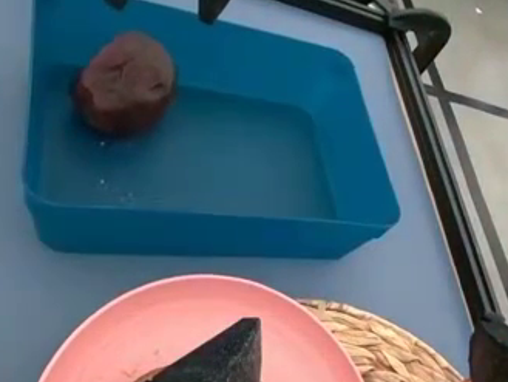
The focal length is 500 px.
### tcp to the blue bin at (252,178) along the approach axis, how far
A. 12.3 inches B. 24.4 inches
A.

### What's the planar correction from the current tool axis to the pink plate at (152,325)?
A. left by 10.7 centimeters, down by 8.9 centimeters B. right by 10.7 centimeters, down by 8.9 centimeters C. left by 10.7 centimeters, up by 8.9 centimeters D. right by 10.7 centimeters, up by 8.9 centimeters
A.

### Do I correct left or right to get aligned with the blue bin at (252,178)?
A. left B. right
A.

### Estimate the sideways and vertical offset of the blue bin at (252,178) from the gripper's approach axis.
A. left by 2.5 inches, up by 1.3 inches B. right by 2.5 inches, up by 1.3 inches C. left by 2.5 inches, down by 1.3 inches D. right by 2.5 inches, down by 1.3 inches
C.

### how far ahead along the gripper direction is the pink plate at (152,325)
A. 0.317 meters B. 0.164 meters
B.

